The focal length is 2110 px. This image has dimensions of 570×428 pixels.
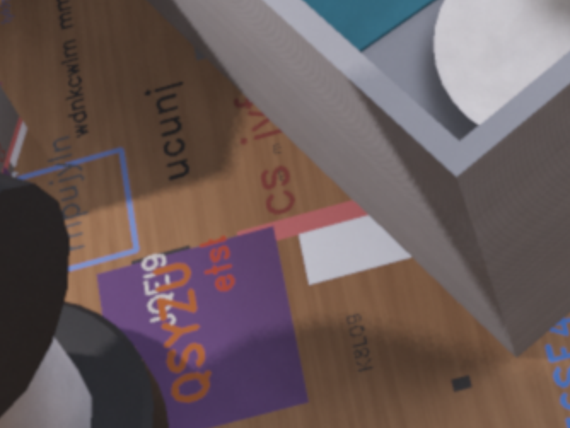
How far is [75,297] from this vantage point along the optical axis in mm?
1090

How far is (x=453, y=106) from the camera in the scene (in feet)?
3.578

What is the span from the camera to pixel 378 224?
1069 mm

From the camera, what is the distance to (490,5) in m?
1.103

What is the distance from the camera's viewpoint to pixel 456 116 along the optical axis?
1087 millimetres

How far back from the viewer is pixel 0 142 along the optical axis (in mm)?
1121

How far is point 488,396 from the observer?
1008 millimetres
